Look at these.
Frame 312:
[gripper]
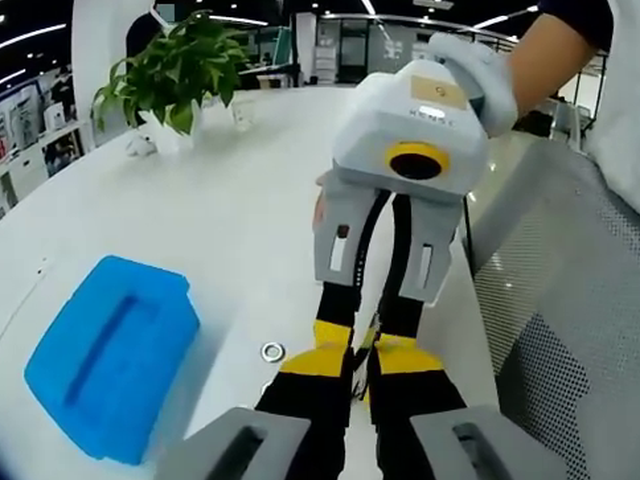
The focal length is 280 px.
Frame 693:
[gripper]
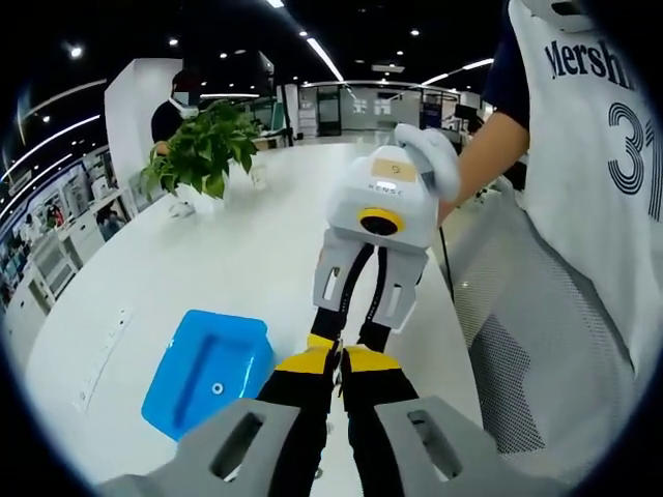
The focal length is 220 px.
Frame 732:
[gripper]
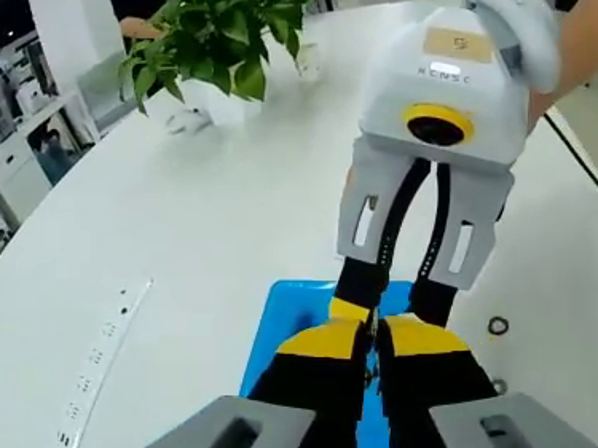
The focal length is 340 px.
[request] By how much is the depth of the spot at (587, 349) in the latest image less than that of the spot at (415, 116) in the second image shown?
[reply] 4900mm
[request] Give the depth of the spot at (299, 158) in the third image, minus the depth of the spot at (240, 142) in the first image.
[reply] -134mm
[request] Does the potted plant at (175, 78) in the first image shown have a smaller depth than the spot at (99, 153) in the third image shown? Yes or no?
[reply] yes
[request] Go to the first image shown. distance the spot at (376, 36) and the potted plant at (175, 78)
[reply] about 6378mm
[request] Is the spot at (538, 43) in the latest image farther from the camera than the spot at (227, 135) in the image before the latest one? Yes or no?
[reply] no
